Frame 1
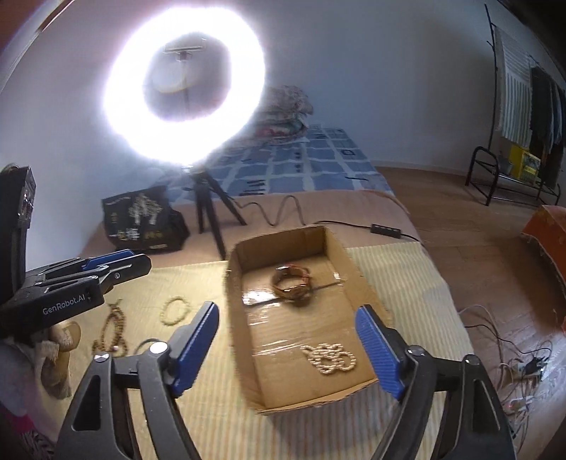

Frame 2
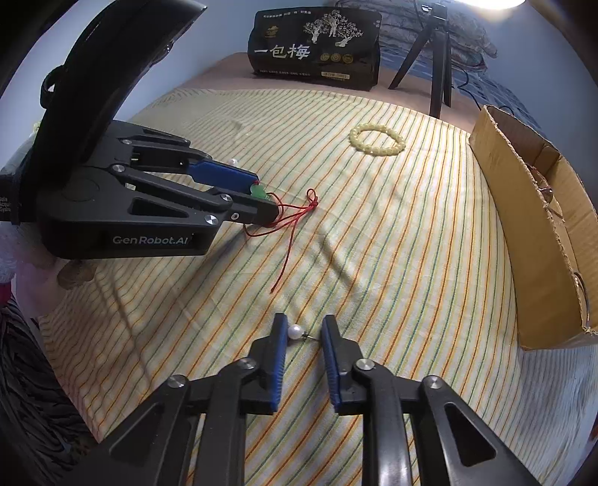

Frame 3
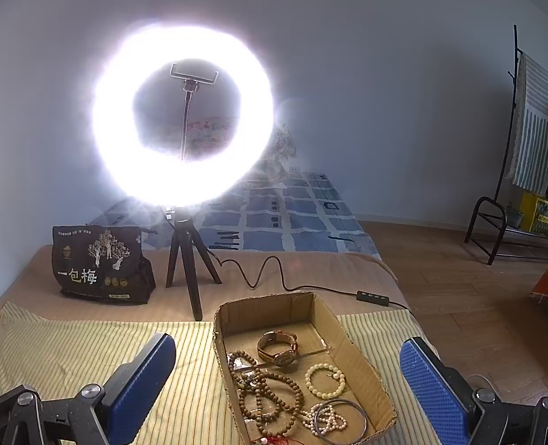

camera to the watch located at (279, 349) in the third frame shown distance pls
Approximately 0.381 m
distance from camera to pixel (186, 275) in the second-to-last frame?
Approximately 0.145 m
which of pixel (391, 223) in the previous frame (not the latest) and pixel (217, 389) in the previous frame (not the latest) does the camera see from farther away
Pixel (391, 223) in the previous frame (not the latest)
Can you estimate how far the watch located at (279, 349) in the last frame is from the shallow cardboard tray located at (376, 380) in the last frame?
Approximately 0.158 m
